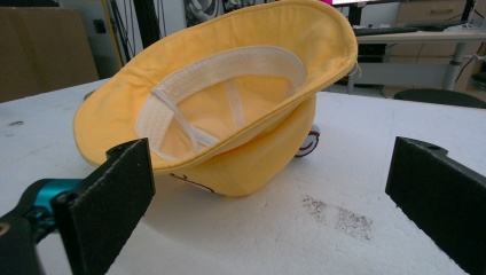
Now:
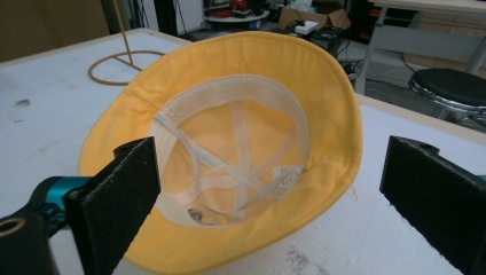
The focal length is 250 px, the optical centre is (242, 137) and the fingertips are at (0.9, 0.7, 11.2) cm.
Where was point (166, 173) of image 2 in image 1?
[164, 146]
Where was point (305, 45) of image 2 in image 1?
[288, 2]
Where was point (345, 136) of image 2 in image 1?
[338, 42]
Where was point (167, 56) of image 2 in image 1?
[162, 41]
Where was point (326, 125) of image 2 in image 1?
[318, 44]
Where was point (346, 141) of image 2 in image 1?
[340, 44]
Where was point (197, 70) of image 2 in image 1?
[191, 51]
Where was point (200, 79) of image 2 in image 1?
[193, 59]
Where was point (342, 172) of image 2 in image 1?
[341, 60]
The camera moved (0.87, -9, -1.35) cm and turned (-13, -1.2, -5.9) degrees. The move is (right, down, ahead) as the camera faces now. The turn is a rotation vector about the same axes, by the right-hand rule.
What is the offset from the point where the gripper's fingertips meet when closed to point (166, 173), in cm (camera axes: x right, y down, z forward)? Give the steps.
Match in image 1: (164, 146)
Lens distortion: small
Corrected for the turn = (164, 146) rotated by (13, 1.2, 5.9) degrees = (171, 81)
Disparity in y = 81 - 173 = -92 px
Pixels from centre = 81 - 137 = -56 px
Depth = (focal length * move down - pixels from centre * move ahead) / disparity = (250 * (-9) - (-56) * (-1.35)) / (-92) = (-2250 - 75.6) / (-92) = -2325.6 / (-92) = 25.3 cm
Right of the camera = (x - centre x) * depth / focal length = (166 - 242) * 25.3 / 250 = -7.7 cm
Down from the camera = (y - centre y) * depth / focal length = (173 - 137) * 25.3 / 250 = 3.6 cm
Offset = (right, down, depth) - fingertips = (-7.7, 3.6, 25.3) - (0.9, 0.7, 11.2) = (-8.6, 2.9, 14.1) cm
Between the fingers? no
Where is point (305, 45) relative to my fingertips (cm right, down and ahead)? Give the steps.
Match in image 1: (288, 2)
Lens distortion: small
Corrected for the turn = (288, 2) rotated by (13, 1.2, 5.9) degrees = (321, -77)
Disparity in y = -77 - 45 = -122 px
Pixels from centre = -77 - 137 = -214 px
Depth = (focal length * move down - pixels from centre * move ahead) / disparity = (250 * (-9) - (-214) * (-1.35)) / (-122) = (-2250 - 288.9) / (-122) = -2538.9 / (-122) = 20.8 cm
Right of the camera = (x - centre x) * depth / focal length = (305 - 242) * 20.8 / 250 = 5.2 cm
Down from the camera = (y - centre y) * depth / focal length = (45 - 137) * 20.8 / 250 = -7.7 cm
Offset = (right, down, depth) - fingertips = (5.2, -7.7, 20.8) - (0.9, 0.7, 11.2) = (4.3, -8.4, 9.6) cm
Between the fingers? no
